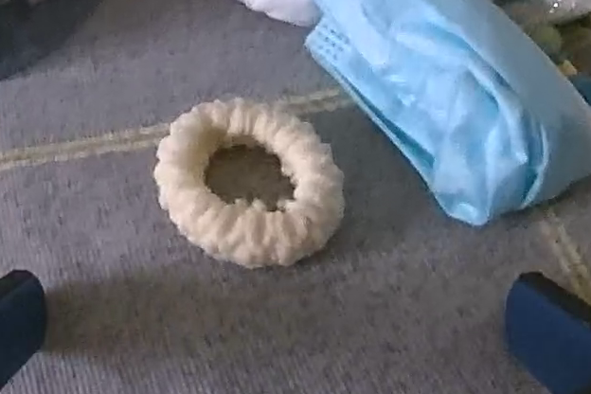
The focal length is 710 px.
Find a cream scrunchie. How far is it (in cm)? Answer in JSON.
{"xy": [245, 234], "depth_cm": 15.2}
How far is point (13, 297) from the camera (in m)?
0.128
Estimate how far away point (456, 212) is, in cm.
16.3
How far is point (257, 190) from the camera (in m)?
0.174
